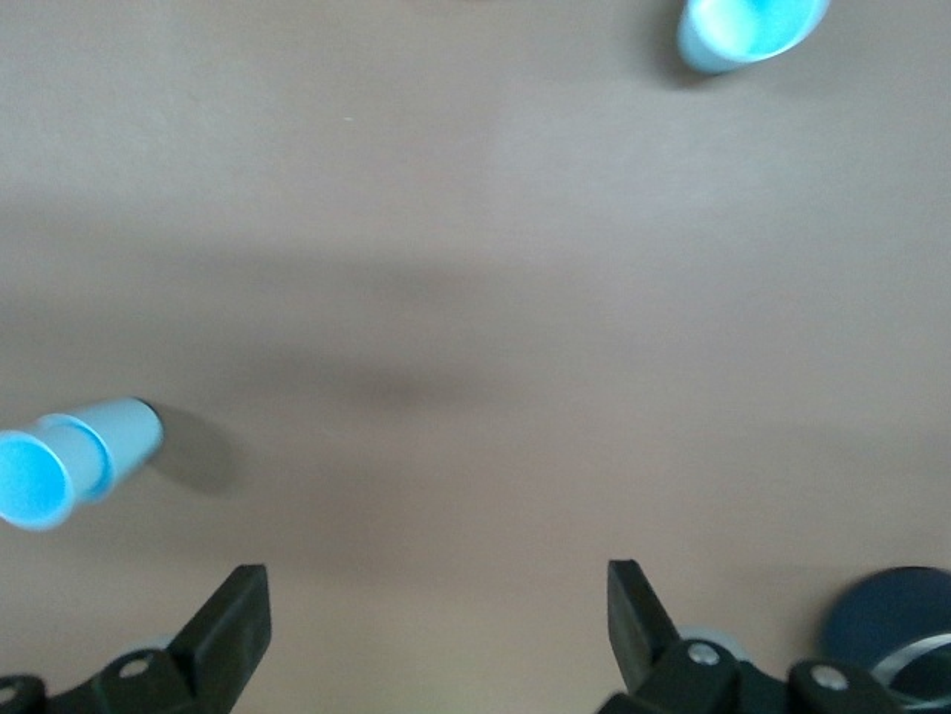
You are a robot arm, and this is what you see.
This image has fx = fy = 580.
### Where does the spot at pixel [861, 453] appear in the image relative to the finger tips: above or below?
Above.

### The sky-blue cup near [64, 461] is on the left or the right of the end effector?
Left.

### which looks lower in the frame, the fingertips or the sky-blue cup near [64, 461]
The fingertips.

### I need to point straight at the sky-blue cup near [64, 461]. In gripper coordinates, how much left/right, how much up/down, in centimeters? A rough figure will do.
Left: 31 cm, then down: 5 cm.

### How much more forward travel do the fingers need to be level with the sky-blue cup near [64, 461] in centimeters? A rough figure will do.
About 27 cm.

